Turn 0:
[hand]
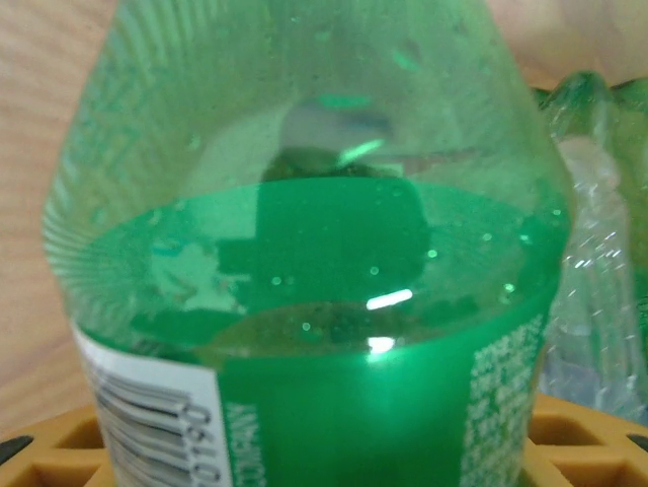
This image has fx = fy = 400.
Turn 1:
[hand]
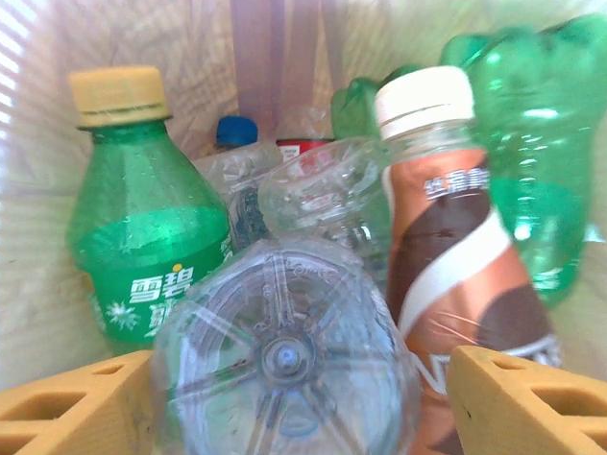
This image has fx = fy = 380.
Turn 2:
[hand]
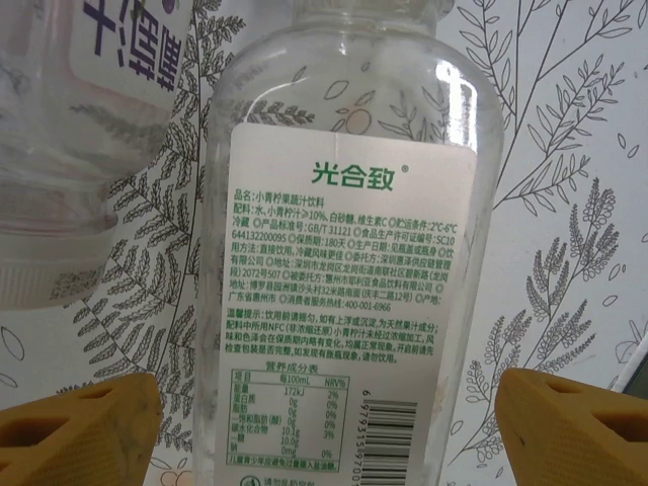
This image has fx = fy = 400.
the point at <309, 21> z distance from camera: 115 millimeters
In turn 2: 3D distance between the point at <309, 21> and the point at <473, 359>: 123 millimeters
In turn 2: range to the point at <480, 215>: 130 millimeters
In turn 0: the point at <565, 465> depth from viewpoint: 58 millimeters
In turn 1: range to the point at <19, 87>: 113 millimeters
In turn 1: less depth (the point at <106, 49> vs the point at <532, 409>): The point at <532, 409>
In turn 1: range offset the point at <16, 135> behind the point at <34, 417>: 45 millimeters
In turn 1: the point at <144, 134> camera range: 123 millimeters
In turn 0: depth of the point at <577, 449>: 58 millimeters
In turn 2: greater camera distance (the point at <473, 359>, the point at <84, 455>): The point at <473, 359>
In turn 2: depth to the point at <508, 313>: 137 millimeters
